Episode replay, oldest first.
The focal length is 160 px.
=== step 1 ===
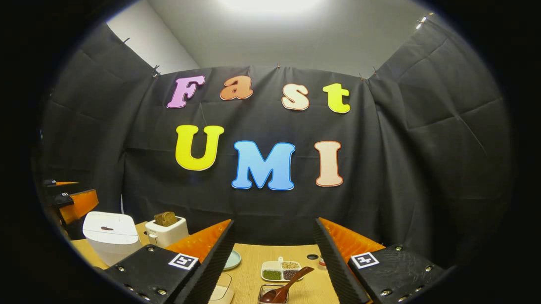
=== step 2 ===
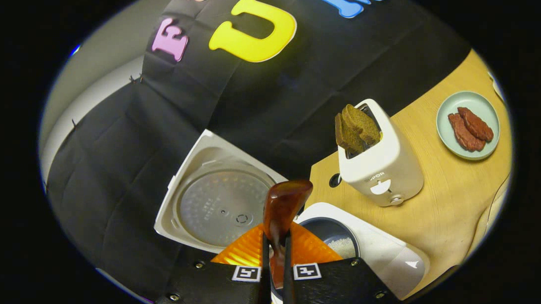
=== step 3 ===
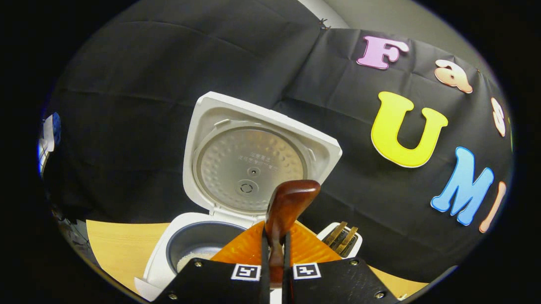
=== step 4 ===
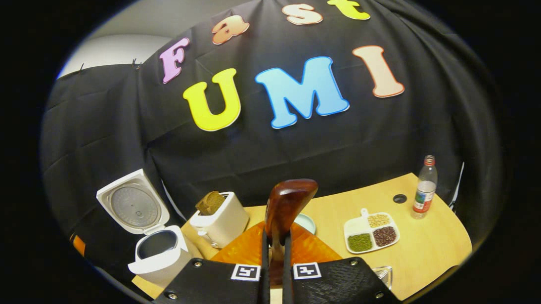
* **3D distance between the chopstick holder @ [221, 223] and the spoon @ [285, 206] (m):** 0.449
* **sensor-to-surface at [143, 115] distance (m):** 0.798
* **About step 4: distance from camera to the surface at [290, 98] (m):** 0.635
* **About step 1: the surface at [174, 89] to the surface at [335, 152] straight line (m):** 1.248
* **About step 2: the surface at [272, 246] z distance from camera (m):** 0.100
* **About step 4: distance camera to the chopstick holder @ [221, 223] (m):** 0.444
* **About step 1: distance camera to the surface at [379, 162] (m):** 0.804
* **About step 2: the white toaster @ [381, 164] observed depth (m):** 0.201
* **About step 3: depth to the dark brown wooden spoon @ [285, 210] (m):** 0.090
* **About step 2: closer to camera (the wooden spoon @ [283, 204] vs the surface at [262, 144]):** wooden spoon @ [283, 204]
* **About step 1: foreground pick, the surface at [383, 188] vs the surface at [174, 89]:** surface at [383, 188]
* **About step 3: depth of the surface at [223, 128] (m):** 0.189
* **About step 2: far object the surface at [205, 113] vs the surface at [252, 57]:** surface at [205, 113]
